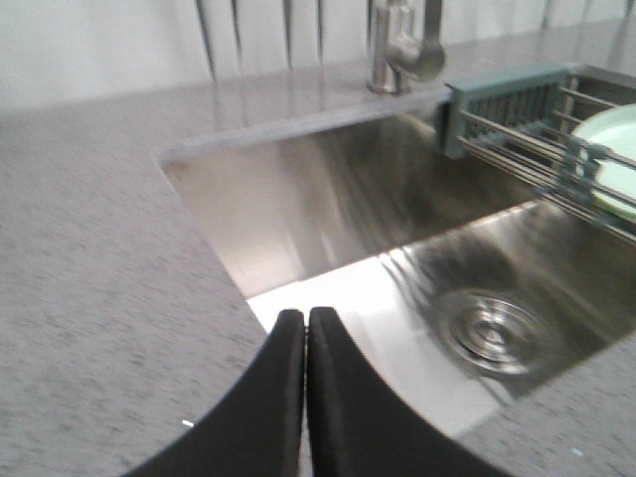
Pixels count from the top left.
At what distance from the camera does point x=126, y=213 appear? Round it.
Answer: About 14in from the camera.
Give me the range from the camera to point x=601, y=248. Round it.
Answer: The camera is 22in from point x=601, y=248.
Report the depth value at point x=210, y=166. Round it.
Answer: I'd estimate 19in.
